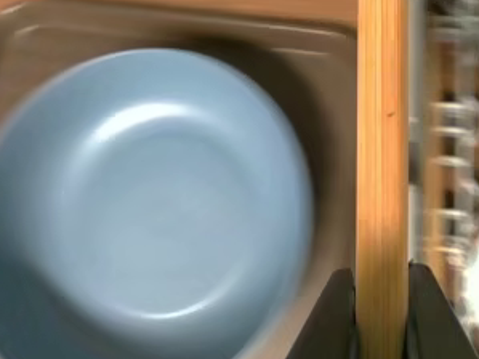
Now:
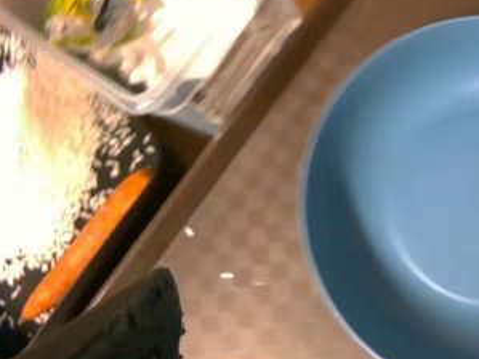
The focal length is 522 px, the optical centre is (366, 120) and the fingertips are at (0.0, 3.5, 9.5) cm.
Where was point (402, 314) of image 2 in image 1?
[124, 356]
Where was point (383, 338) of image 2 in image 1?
out of view
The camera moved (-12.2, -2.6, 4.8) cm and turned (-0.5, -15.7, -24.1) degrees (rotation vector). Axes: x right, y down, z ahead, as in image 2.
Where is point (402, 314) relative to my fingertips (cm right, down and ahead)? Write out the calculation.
Match in image 1: (124, 356)
Lens distortion: small
Corrected for the turn = (124, 356) rotated by (0.5, 15.7, 24.1) degrees = (214, 248)
Parallax in x = 214 − 402 = -188 px
Pixels from centre = 214 − 366 = -152 px
Depth = (focal length × move right − pixels from centre × move ahead) / parallax = (522 × (-12.2) − (-152) × 4.8) / (-188) = (-6368.4 − (-729.6)) / (-188) = -5638.8 / (-188) = 30.0 cm
Right of the camera = (x − centre x) × depth / focal length = (402 − 366) × 30.0 / 522 = 2.1 cm
Down from the camera = (y − centre y) × depth / focal length = (314 − 120) × 30.0 / 522 = 11.1 cm
Offset = (right, down, depth) − fingertips = (2.1, 11.1, 30.0) − (0.0, 3.5, 9.5) = (2.1, 7.6, 20.5) cm
Between the fingers? no
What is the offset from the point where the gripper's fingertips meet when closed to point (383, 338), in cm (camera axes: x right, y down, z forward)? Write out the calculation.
Match in image 1: out of view, so can't triangulate
Depth ≈ 26.7 cm
Right of the camera = (x − centre x) × depth / focal length = (383 − 366) × 26.7 / 522 = 0.9 cm
Down from the camera = (y − centre y) × depth / focal length = (338 − 120) × 26.7 / 522 = 11.2 cm
Offset = (right, down, depth) − fingertips = (0.9, 11.2, 26.7) − (0.0, 3.5, 9.5) = (0.9, 7.7, 17.2) cm
Between the fingers? no
